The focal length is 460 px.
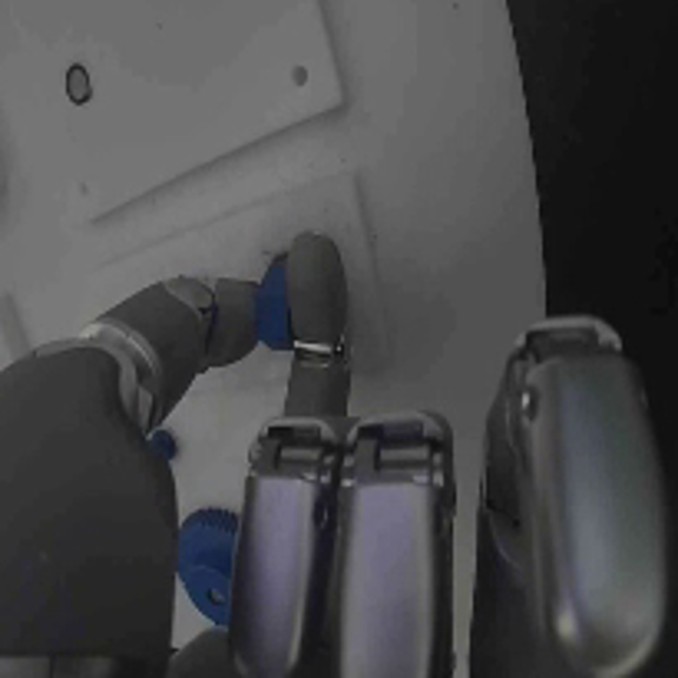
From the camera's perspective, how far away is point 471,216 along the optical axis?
13.5 cm

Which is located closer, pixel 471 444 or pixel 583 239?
pixel 583 239

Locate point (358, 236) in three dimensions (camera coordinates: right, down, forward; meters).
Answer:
(0.006, -0.025, 0.137)

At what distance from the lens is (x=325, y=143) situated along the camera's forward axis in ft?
0.448

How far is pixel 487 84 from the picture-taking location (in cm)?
12.1

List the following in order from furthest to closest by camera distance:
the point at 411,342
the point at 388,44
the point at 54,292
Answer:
the point at 54,292 → the point at 411,342 → the point at 388,44

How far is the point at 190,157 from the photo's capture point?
138 mm

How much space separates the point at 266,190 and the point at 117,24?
0.069m

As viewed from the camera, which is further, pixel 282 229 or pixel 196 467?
pixel 196 467

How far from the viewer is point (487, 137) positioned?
12.6 centimetres

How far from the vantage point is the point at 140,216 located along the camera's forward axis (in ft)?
0.516

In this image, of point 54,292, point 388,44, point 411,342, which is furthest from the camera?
point 54,292

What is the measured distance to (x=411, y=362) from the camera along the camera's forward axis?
0.511 feet

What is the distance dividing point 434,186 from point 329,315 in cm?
4.6

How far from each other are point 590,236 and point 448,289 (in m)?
0.048

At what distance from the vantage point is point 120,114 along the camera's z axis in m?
0.136

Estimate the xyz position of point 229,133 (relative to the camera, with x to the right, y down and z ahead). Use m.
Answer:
(-0.032, -0.052, 0.133)

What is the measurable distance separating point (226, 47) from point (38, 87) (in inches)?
3.26

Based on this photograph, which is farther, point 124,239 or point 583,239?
point 124,239

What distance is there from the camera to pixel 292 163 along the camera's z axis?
14.1 centimetres

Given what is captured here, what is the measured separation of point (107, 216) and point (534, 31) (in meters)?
0.160

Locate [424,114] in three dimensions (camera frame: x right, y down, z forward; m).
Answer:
(0.027, -0.053, 0.128)

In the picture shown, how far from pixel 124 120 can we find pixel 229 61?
4.4 centimetres
